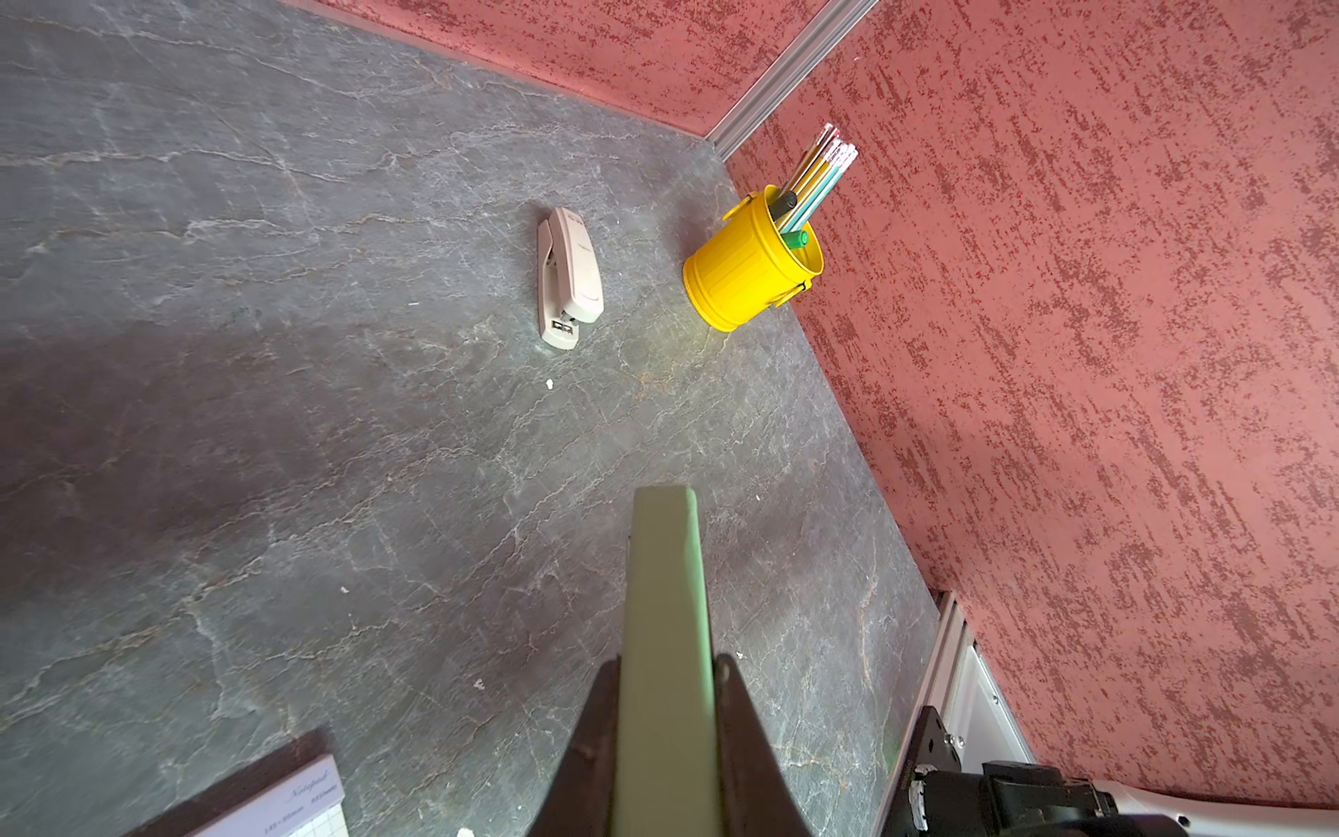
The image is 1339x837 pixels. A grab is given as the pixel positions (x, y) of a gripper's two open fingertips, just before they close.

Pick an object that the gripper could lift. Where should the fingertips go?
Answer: [[517, 269], [608, 341]]

